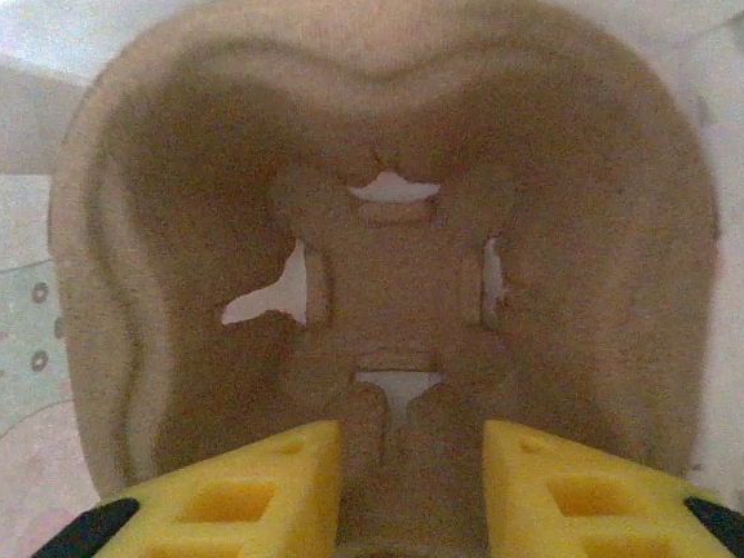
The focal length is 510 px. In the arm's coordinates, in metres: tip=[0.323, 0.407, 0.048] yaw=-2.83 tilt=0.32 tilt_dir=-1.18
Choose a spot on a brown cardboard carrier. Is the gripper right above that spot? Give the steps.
Brown cardboard carrier: at (190, 163)
Going straight down, the gripper lands at: (415, 374)
Offset right in the image ≈ -0.041 m
Offset up in the image ≈ 0.052 m
Image right, in the arm's axes = (cos(yaw), sin(yaw)) = (cos(-2.83), sin(-2.83)) = (-0.952, -0.307)
Image up, in the arm's axes = (-sin(yaw), cos(yaw)) = (0.307, -0.952)
Move = offset right · image right + offset up · image up = -0.041 · (-0.952, -0.307) + 0.052 · (0.307, -0.952) = (0.055, -0.037) m
Target = tip + move = (0.323, 0.407) + (0.055, -0.037) = (0.378, 0.370) m
Length of the move = √(0.055² + (-0.037)²) = 0.066 m
Lined up (within 0.02 m)? 0.066 ≥ 0.02, so no
